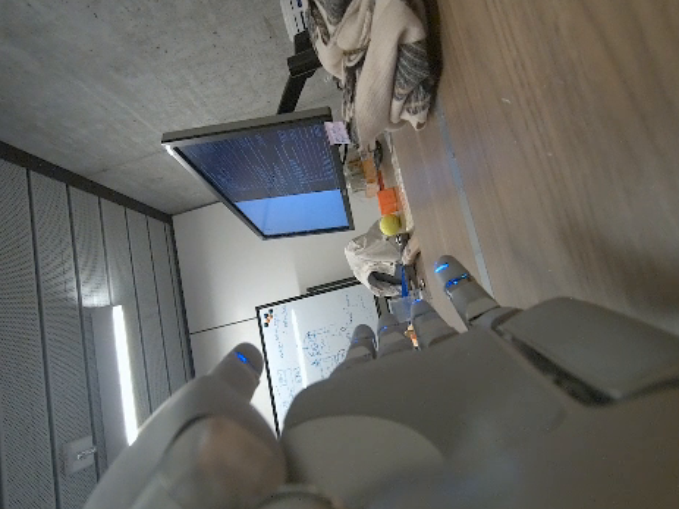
the spot at (390,195) distance from viewpoint (cm) = 106
distant one of the spot at (468,85), the spot at (299,285) = spot at (299,285)
the spot at (340,134) depth value (cm) = 71
the spot at (367,255)/the spot at (235,323) farther from lens = spot at (235,323)
true distance the spot at (468,85) to the spot at (390,195) (cm) = 85
